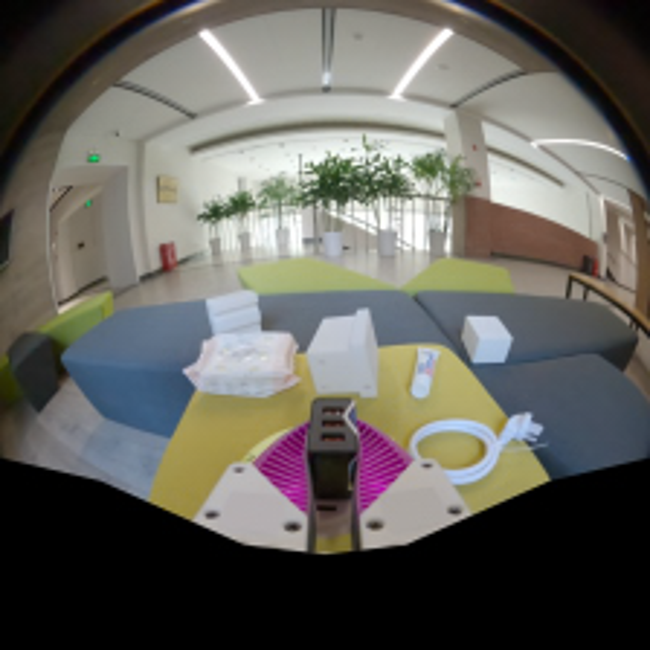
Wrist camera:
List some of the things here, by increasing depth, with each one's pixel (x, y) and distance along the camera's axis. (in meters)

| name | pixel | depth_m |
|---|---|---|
| white coiled cable | [520, 425] | 0.201 |
| white box | [340, 352] | 0.294 |
| white tissue pack | [242, 364] | 0.330 |
| white tube | [425, 364] | 0.333 |
| white box | [486, 338] | 0.414 |
| green ottoman | [448, 274] | 1.120 |
| green ottoman | [297, 274] | 1.199 |
| green potted plant | [329, 187] | 3.441 |
| green potted plant | [384, 184] | 3.499 |
| green potted plant | [442, 178] | 3.544 |
| red fire extinguisher | [166, 251] | 4.125 |
| green potted plant | [239, 204] | 5.084 |
| green potted plant | [216, 210] | 5.089 |
| green potted plant | [277, 195] | 5.144 |

